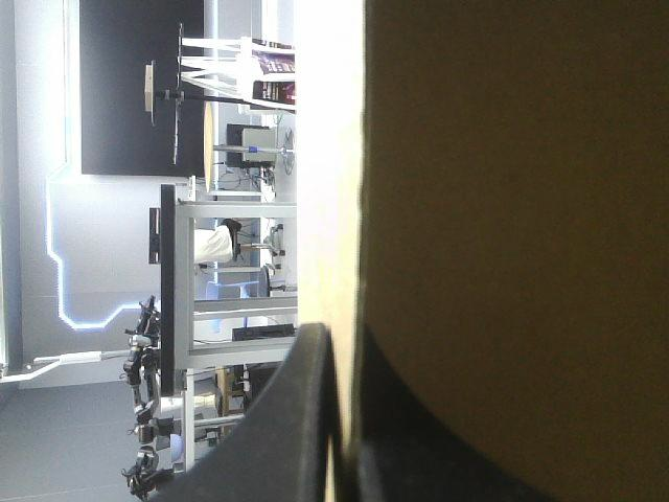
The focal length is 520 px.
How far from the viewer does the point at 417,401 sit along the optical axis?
83 millimetres

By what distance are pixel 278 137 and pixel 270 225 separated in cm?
83.6

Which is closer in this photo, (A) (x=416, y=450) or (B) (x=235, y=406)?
(A) (x=416, y=450)

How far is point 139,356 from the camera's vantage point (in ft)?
10.871

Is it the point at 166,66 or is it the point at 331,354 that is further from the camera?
the point at 166,66

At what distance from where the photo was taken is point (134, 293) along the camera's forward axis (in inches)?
173.00

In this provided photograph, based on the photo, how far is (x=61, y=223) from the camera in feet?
13.670

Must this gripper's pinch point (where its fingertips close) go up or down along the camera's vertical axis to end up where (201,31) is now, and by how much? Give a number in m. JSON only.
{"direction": "up", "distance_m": 1.508}

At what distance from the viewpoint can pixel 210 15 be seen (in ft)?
12.969

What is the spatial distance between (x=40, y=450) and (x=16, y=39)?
3.000 meters

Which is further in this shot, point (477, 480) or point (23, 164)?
point (23, 164)

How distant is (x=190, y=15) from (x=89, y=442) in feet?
10.751

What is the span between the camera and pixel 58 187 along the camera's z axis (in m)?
4.101

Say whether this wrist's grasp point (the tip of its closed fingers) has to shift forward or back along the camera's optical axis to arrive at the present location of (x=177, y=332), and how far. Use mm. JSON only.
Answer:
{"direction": "forward", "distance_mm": 1339}

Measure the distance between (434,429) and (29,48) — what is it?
4612 mm

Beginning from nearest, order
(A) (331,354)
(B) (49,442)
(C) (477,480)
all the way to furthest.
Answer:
(C) (477,480) → (A) (331,354) → (B) (49,442)

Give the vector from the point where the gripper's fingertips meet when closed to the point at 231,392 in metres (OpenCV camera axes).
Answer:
(-0.714, 1.175, 3.618)

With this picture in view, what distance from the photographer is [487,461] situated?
0.217 feet

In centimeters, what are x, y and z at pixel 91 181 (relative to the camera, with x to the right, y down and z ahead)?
(-189.9, -34.9, 413.8)

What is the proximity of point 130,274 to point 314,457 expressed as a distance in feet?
15.178

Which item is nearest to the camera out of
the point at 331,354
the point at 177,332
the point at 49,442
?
the point at 331,354

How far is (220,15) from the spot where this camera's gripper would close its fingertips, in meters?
4.256

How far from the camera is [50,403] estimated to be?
4.265 m

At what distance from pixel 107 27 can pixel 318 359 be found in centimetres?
432.9

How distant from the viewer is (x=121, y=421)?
4.103 m

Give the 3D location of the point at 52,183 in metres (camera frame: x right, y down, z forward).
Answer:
(-2.177, -0.328, 4.092)

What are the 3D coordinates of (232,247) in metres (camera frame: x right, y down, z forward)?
(-0.849, 0.192, 4.479)
